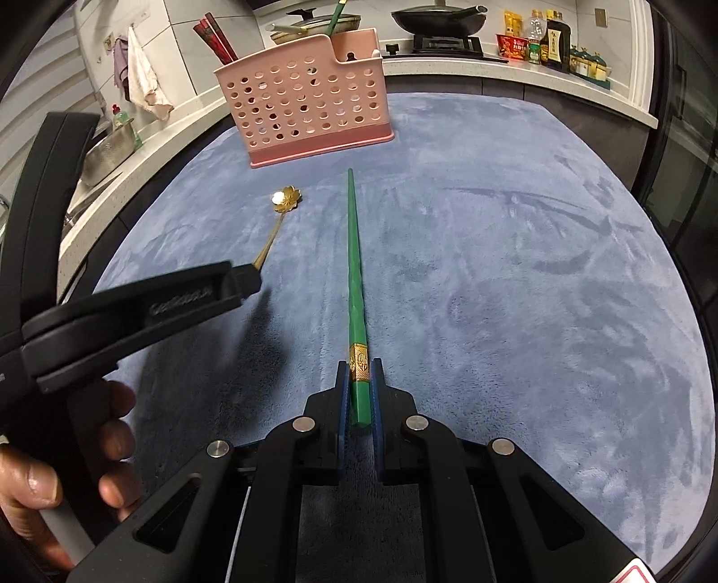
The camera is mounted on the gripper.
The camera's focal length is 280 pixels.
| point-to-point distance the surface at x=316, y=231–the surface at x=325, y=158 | 13.3 centimeters |
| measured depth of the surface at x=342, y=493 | 10.8 centimeters |
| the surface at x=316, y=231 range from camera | 21.2 centimeters |
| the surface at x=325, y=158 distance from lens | 28.7 centimeters |
